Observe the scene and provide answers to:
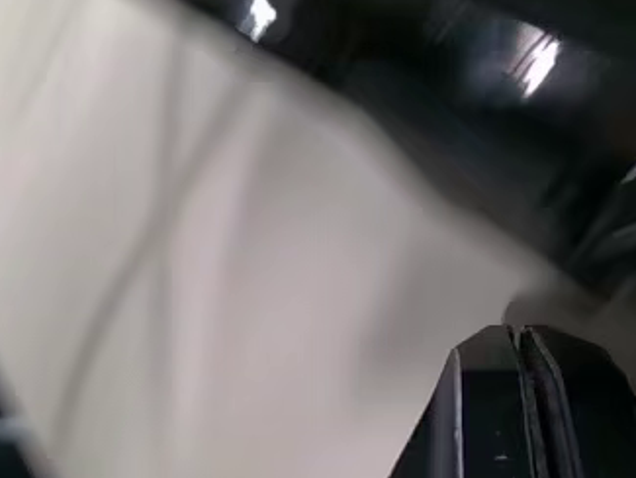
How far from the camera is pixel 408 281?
111mm

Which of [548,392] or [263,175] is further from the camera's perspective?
[263,175]

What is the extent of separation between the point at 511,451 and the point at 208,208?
96 mm

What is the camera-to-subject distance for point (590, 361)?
7.0 centimetres

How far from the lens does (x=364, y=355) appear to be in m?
0.115

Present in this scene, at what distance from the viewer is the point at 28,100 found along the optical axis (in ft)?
0.665

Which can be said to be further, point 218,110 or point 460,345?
point 218,110

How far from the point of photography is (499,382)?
2.75 inches

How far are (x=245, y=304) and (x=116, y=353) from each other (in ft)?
0.124

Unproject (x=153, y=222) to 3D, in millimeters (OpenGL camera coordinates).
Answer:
(-32, 3, -160)

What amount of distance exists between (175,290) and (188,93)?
0.130 feet

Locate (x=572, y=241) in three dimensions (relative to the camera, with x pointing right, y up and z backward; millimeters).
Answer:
(25, 0, -74)

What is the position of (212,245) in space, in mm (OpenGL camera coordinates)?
(-19, -1, -146)

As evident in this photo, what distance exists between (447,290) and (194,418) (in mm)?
59

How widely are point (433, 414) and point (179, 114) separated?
0.105m

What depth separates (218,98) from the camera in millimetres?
153

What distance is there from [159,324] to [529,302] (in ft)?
0.279

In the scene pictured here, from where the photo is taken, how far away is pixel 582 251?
2.88 inches

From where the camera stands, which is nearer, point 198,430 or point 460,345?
point 460,345

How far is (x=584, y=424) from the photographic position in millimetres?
65

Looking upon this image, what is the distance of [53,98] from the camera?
19.5 cm
